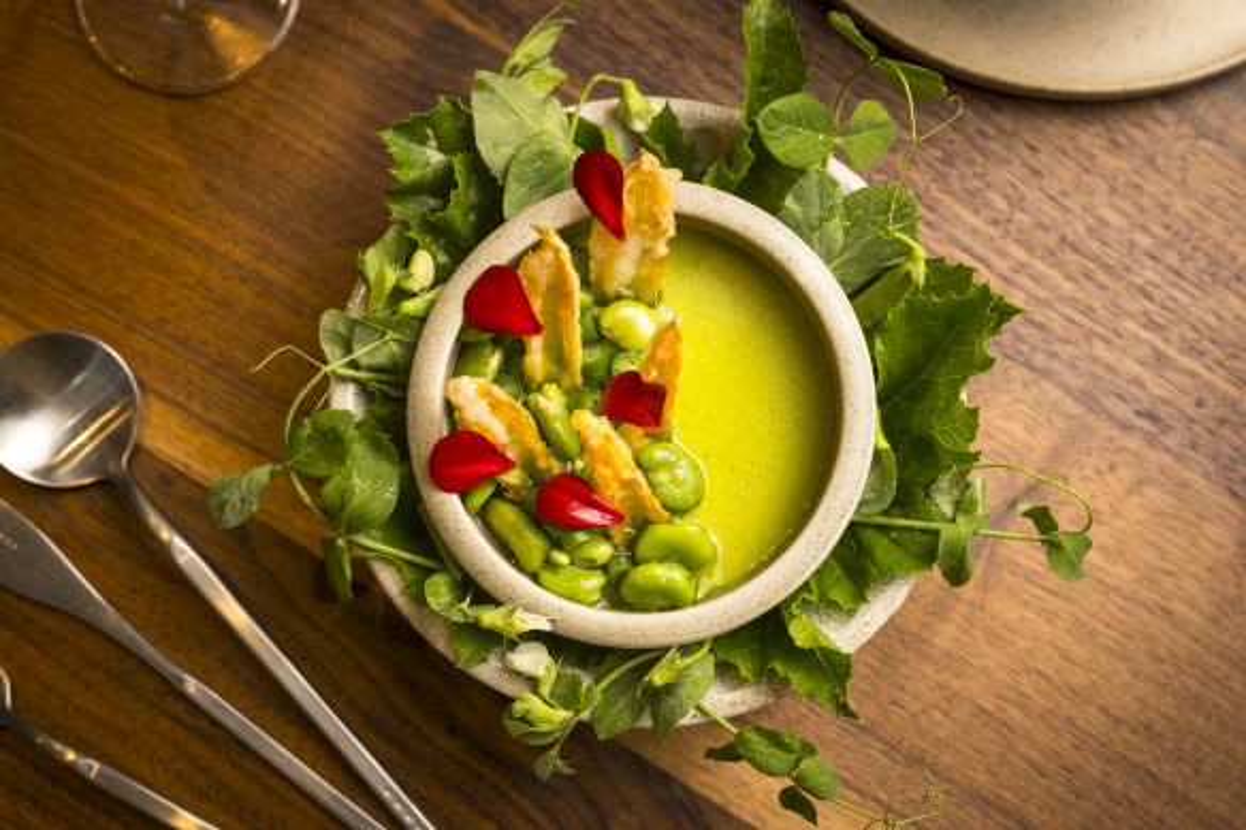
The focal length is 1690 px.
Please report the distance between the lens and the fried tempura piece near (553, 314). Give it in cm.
47.8
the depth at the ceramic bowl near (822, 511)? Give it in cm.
46.6
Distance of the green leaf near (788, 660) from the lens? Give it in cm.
48.8
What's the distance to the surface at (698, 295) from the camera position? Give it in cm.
49.6
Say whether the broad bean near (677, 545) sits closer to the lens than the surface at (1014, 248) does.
Yes
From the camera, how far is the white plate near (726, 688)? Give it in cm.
49.6
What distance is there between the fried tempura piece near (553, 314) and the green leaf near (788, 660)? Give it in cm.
12.0
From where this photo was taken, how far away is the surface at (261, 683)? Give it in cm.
55.4
